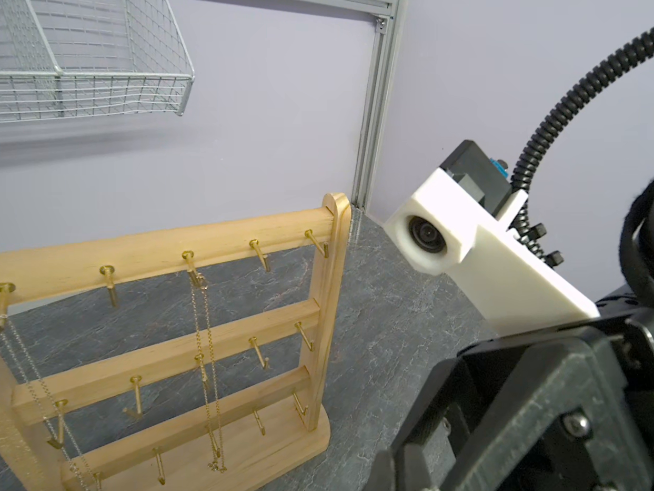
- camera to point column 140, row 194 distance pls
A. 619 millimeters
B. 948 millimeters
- A.
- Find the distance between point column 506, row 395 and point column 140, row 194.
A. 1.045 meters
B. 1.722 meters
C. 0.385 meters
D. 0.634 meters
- D.
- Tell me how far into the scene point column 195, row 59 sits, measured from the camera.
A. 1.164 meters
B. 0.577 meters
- B.
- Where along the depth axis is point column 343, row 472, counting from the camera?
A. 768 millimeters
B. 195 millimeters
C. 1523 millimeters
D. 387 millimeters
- D.
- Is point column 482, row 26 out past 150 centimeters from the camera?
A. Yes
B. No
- B.
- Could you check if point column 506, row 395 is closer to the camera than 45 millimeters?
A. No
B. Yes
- A.
